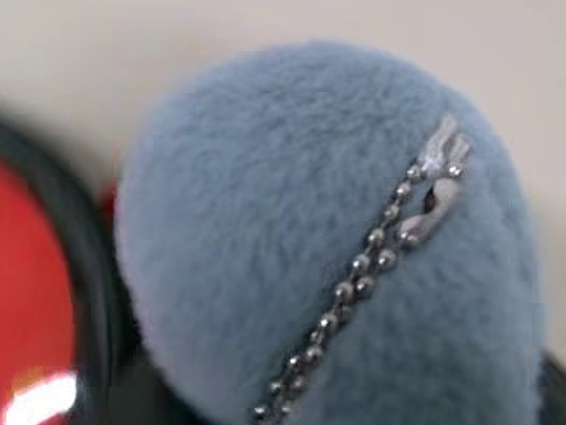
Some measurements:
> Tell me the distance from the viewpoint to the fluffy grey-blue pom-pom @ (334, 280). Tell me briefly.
Looks like 58 mm.
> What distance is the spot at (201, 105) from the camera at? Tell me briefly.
I'd estimate 68 mm.
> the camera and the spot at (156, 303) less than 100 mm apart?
Yes
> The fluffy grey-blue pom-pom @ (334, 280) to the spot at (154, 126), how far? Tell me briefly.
Looks like 39 mm.
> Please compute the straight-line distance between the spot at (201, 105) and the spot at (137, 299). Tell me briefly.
27 mm
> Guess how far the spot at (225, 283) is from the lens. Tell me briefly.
Maybe 60 mm.
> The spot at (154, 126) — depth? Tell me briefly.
It's roughly 79 mm from the lens.
